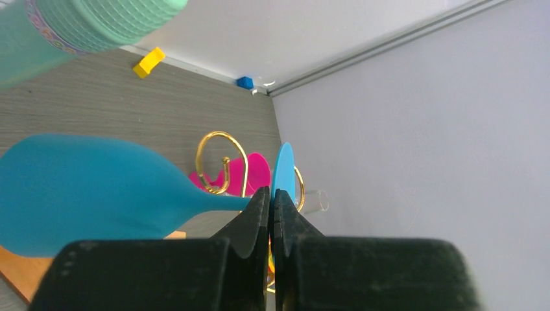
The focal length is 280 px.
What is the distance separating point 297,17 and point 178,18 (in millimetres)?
255

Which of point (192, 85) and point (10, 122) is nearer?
point (10, 122)

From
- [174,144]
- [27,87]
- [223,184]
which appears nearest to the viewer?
[27,87]

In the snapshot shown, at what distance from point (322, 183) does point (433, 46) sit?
52.3 cm

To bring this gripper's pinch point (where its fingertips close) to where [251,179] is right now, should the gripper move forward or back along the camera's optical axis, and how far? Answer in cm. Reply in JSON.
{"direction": "forward", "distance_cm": 43.9}

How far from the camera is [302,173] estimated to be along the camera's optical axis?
994mm

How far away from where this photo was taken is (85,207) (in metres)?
0.15

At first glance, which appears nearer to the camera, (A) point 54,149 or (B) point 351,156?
(A) point 54,149

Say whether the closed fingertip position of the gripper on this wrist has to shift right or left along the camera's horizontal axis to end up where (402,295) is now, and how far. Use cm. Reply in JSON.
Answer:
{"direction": "right", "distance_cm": 1.7}

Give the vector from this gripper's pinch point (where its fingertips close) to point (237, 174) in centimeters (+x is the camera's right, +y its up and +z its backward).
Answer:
(-6.8, -1.7, -38.9)

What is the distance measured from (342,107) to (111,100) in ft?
2.18

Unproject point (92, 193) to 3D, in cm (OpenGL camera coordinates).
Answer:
(-10.0, -2.0, -15.1)

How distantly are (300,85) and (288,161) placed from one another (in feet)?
2.81

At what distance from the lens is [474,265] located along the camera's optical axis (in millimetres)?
741

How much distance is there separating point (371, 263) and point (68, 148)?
191 millimetres

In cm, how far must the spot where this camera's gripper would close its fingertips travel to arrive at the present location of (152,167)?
7.1

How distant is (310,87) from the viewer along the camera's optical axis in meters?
0.97

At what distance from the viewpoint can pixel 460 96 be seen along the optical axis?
0.75 meters

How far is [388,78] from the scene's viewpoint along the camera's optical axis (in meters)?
0.84

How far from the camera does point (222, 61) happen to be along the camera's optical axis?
75.2 cm

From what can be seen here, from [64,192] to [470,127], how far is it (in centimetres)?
87.2

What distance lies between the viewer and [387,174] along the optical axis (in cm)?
85.3

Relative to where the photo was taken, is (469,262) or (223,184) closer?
(223,184)

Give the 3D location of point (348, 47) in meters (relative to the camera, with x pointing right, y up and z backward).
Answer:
(0.219, 0.322, -0.828)

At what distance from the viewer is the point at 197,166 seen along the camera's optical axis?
638 millimetres

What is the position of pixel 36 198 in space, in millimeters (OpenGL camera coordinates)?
(-131, -23, -152)

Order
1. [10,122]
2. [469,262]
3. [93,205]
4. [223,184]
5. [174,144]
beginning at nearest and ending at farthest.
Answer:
[93,205] → [10,122] → [223,184] → [174,144] → [469,262]
